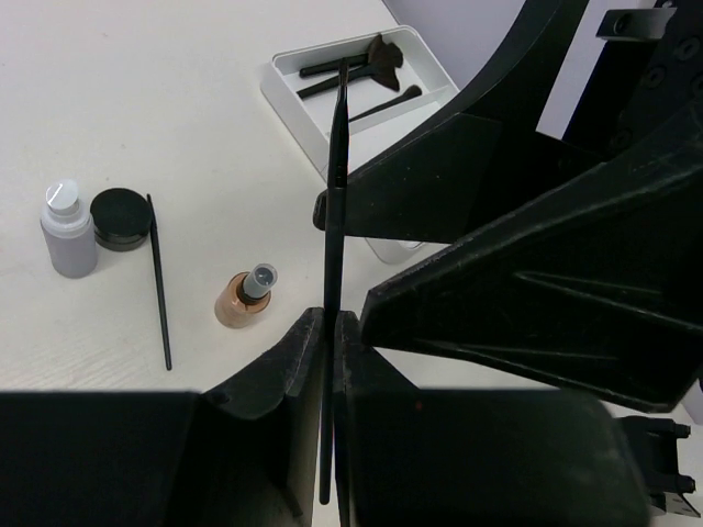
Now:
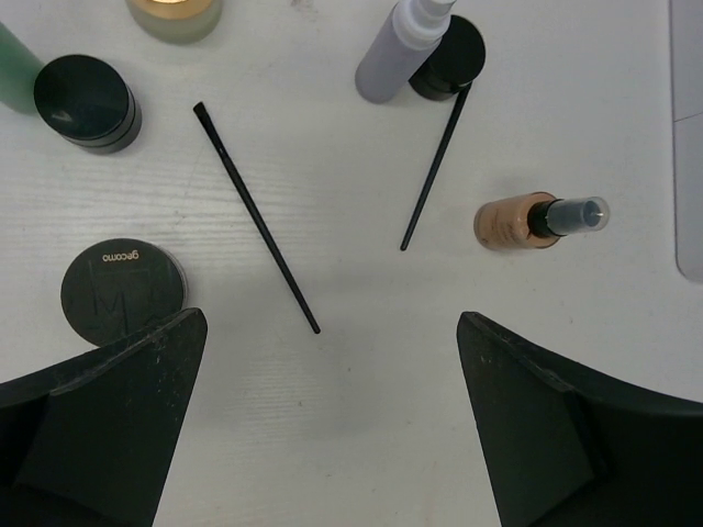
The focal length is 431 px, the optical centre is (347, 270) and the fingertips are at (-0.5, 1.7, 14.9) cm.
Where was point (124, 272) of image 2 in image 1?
out of view
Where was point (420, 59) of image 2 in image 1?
[90, 238]
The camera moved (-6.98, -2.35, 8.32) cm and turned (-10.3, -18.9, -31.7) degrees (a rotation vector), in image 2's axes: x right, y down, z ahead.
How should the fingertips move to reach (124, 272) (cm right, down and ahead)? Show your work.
Match in image 1: out of view, so can't triangulate
Depth by eye ≈ 23.0 cm
Right of the camera = (x - centre x) * depth / focal length = (124 - 347) * 23.0 / 431 = -11.9 cm
Down from the camera = (y - centre y) * depth / focal length = (272 - 270) * 23.0 / 431 = 0.1 cm
From the fingertips = (right, down, depth) - fingertips = (-11.9, 0.1, 23.0) - (-0.5, 1.7, 14.9) = (-11.4, -1.6, 8.1) cm
Between the fingers? no
